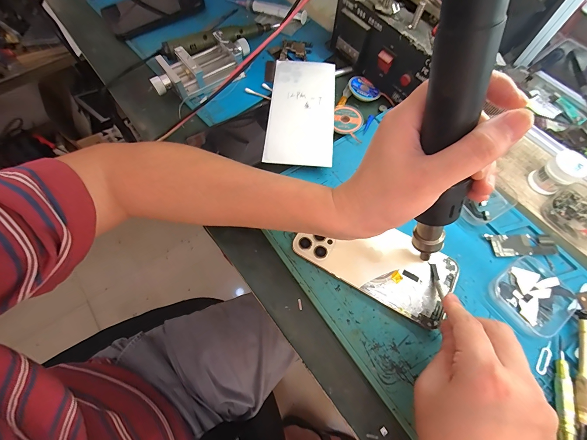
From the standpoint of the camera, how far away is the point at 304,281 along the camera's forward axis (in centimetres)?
27.4

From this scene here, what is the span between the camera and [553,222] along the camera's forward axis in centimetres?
31.0

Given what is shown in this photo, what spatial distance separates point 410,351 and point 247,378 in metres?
0.297

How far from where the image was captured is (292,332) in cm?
25.4

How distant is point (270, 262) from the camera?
280 millimetres

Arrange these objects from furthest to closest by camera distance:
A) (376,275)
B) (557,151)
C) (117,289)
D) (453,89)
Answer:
(117,289) > (557,151) > (376,275) > (453,89)

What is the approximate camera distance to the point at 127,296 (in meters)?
0.995

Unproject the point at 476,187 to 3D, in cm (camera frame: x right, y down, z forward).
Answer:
(12.5, -2.2, 18.7)

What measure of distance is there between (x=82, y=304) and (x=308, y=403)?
2.759 feet

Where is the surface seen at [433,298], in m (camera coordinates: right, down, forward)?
(0.135, 0.077, 0.265)

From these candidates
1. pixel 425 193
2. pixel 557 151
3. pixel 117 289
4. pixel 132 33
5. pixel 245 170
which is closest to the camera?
pixel 425 193

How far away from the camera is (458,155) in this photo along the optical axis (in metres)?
0.159

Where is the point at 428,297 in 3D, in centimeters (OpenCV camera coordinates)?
(13.1, 7.5, 26.5)

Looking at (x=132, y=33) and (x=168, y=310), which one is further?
(x=168, y=310)

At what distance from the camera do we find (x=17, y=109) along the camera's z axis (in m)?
1.089

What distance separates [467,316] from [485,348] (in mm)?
30

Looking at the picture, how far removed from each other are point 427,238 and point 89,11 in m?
0.674

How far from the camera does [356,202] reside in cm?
19.5

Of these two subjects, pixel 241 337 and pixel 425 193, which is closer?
pixel 425 193

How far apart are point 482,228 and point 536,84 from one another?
269 mm

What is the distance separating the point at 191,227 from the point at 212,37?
794 millimetres

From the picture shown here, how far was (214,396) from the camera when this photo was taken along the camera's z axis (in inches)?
16.47

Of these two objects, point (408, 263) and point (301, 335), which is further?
point (408, 263)
